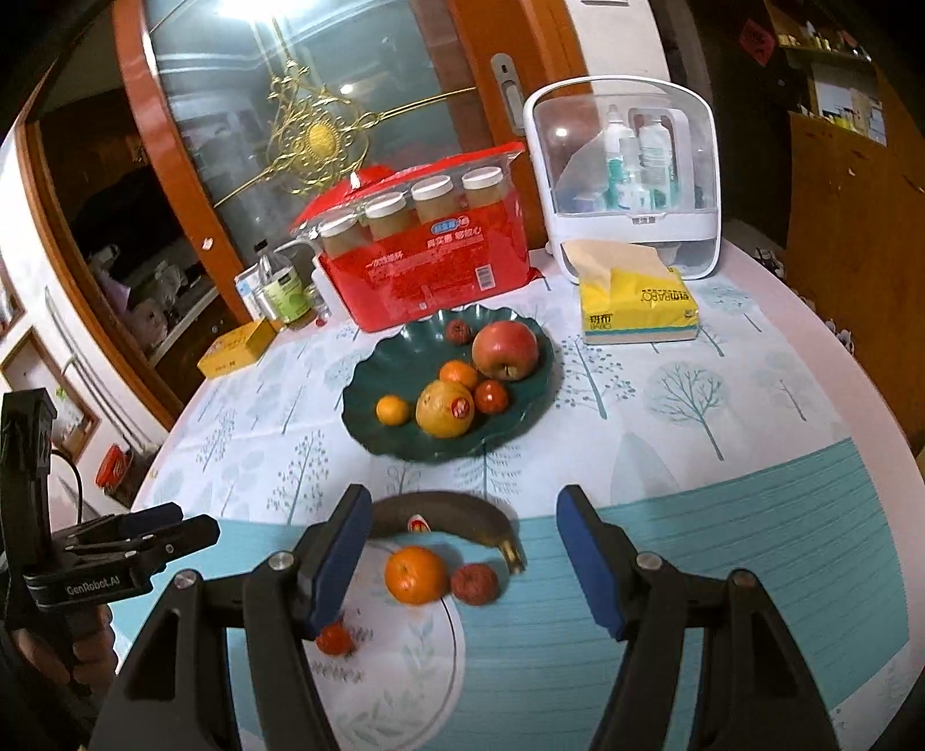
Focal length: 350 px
Were the yellow tissue pack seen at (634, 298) and the apple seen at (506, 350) placed side by side, the wider one would be the yellow tissue pack.
Moving the yellow tissue pack over to the yellow box seen at (239, 348) requires a horizontal shift in the frame to the left.
toward the yellow box seen at (239, 348), the camera-relative depth direction for the apple: farther
